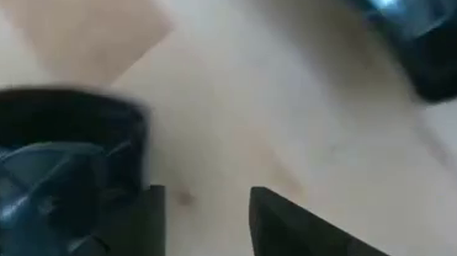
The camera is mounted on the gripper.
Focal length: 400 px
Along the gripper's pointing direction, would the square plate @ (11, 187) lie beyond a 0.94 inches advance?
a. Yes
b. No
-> b
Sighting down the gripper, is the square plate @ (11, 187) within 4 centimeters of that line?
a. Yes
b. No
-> b
